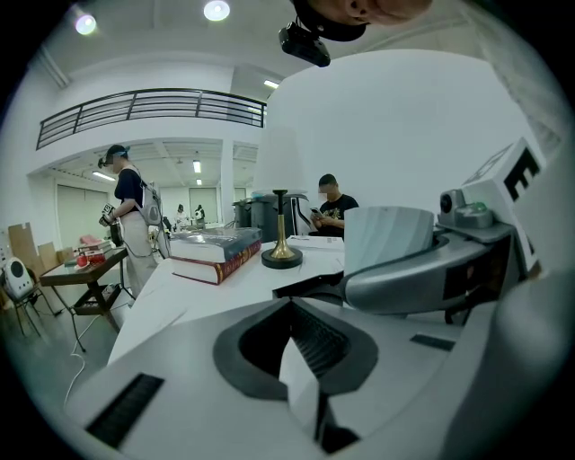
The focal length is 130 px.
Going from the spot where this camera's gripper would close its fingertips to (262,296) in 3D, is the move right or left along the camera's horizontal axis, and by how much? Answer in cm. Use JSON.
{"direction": "left", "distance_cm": 5.6}

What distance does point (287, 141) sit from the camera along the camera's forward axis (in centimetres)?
32.5

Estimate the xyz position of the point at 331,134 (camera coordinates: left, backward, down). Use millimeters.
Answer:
(-524, -1396, -1158)

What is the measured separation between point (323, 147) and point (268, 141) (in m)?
1.52

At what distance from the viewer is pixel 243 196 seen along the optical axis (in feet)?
18.13

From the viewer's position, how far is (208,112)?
6.814 ft

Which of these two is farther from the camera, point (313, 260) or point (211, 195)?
point (211, 195)

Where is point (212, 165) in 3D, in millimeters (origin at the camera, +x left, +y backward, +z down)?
(2340, -3706, -2023)

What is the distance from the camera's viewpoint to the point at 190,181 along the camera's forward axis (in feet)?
13.42

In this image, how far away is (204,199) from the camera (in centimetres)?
439.0

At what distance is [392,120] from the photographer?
84.5 cm

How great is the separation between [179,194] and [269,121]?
3905 millimetres

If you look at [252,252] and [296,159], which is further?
[252,252]

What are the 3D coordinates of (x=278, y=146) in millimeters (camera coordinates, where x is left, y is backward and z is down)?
(24, -318, -216)

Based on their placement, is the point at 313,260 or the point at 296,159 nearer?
the point at 296,159

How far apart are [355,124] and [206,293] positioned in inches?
69.98

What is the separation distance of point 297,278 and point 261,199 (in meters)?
1.15

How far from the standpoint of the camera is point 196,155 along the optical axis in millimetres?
2846

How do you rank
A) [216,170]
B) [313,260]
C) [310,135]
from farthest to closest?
1. [216,170]
2. [310,135]
3. [313,260]

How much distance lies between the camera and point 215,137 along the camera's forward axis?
2146 millimetres

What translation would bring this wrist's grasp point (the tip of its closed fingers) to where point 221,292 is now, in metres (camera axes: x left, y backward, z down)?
(0.145, -0.142, 0.076)

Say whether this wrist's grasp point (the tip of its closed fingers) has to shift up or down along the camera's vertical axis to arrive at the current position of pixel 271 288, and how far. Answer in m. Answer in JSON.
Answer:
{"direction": "down", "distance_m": 0.071}

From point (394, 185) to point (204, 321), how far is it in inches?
55.23

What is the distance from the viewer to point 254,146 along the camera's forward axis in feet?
8.81

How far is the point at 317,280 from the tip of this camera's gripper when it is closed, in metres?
0.14

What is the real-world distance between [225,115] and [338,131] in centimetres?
253.4

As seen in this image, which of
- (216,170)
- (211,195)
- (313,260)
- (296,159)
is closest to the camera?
(296,159)
